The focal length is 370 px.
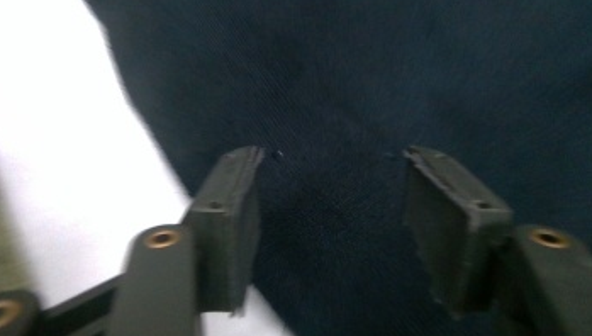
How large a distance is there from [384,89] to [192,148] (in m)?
0.083

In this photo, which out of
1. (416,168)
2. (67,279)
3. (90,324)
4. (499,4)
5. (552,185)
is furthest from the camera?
(499,4)

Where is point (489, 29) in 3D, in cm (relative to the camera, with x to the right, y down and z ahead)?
(9.1, -6.5, 16.9)

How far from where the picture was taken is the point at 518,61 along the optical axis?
165 millimetres

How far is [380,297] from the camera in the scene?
0.125 m

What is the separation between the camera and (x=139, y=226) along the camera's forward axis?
12.8cm

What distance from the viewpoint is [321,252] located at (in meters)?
0.121

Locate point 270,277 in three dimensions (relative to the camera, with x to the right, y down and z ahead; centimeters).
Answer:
(-0.7, 3.2, 10.9)

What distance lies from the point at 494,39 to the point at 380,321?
5.31 inches

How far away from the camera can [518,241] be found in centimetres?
6.7

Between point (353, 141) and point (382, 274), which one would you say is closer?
point (382, 274)

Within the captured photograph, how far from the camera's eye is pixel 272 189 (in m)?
0.128

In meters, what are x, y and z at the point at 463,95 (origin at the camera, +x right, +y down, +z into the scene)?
(0.072, -0.031, 0.157)

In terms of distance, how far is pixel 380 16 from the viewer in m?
0.168

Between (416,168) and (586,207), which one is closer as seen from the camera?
(416,168)

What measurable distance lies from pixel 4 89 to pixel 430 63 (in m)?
0.178

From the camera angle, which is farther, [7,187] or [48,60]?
[48,60]

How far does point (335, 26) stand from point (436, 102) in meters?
0.057

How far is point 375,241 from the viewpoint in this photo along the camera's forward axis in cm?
12.7

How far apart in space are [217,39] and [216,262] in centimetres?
11.6

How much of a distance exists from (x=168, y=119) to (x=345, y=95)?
0.072 metres

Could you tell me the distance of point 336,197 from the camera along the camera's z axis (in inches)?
5.44

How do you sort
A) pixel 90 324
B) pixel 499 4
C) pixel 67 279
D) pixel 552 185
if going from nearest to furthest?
1. pixel 90 324
2. pixel 67 279
3. pixel 552 185
4. pixel 499 4
